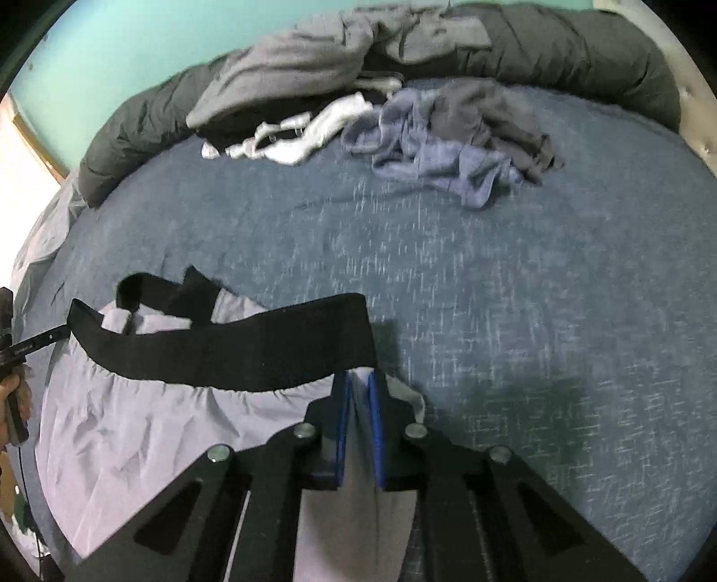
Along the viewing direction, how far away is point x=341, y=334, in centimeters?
Point x=341, y=334 sits about 14 cm away.
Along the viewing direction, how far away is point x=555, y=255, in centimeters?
Point x=555, y=255 sits about 17 cm away.
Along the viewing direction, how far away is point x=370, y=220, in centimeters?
Point x=370, y=220 sits about 22 cm away.
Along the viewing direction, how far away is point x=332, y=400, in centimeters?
Point x=332, y=400 sits about 10 cm away.
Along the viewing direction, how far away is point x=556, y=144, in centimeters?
Point x=556, y=144 sits about 23 cm away.
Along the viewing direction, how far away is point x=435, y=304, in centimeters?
Point x=435, y=304 sits about 17 cm away.
